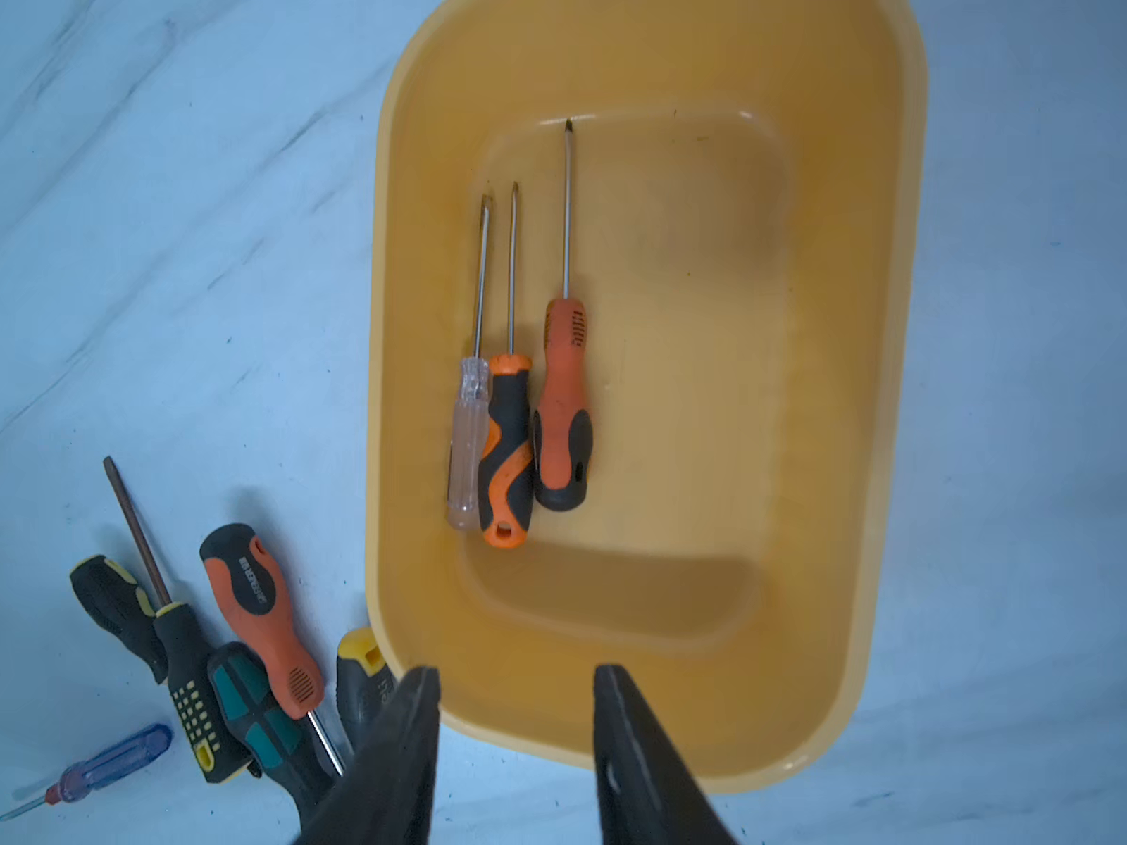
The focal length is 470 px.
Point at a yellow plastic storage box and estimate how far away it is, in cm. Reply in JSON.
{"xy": [747, 110], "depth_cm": 18.7}
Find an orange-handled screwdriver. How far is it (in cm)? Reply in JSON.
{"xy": [245, 573], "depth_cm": 24.3}
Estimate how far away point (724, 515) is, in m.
0.201
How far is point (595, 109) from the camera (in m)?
0.202
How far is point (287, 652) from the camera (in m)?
0.247
